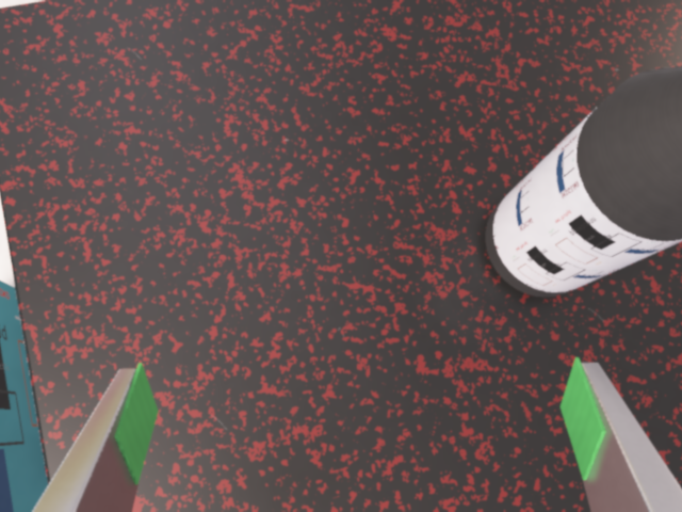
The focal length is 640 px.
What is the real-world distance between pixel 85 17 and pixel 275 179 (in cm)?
15.9

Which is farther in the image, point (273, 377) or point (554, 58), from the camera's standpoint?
point (554, 58)

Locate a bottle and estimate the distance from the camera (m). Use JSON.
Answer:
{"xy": [648, 168], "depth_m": 0.237}

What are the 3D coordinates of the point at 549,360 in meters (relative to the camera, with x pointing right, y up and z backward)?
(0.123, -0.061, -0.374)

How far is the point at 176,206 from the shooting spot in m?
0.375

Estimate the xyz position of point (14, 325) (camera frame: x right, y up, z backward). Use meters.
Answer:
(-0.473, -0.101, -0.925)

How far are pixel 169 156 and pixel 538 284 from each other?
22.9 cm

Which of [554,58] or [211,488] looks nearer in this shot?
[211,488]

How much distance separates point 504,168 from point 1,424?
712mm

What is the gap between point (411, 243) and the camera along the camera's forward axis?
383mm

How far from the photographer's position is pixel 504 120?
41.1cm

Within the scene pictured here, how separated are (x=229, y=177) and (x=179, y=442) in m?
0.154

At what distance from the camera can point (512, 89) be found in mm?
418

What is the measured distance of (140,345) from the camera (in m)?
0.352

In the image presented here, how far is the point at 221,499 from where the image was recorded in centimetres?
33.7

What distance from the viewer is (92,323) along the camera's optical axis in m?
0.353

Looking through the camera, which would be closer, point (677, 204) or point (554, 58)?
point (677, 204)

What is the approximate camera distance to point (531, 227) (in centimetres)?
32.3
